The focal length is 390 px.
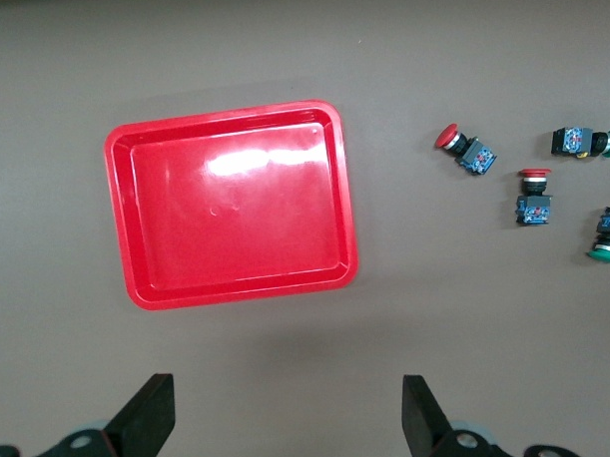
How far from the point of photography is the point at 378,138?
0.557 meters

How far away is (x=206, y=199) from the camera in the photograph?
0.568m

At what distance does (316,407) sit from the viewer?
0.585m

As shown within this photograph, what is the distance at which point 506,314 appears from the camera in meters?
0.569

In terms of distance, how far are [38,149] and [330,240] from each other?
0.447m

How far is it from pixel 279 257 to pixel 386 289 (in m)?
0.167

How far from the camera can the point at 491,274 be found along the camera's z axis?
566 millimetres

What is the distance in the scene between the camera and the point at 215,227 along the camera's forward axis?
57.0 cm

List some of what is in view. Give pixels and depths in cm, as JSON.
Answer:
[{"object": "red buttons", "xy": [466, 148], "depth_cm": 53.2}, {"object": "red tray", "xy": [226, 115], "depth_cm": 53.3}]

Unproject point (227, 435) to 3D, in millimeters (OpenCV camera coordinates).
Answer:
(-121, 321, 592)

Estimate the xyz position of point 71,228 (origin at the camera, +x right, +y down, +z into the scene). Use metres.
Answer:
(-0.346, 0.001, 0.577)

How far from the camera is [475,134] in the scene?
554 millimetres

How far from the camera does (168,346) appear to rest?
23.02 inches

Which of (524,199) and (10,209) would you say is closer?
(524,199)

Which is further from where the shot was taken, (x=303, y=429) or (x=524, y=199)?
(x=303, y=429)

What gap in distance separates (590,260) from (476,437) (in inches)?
23.44

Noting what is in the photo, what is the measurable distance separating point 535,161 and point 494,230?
0.117m
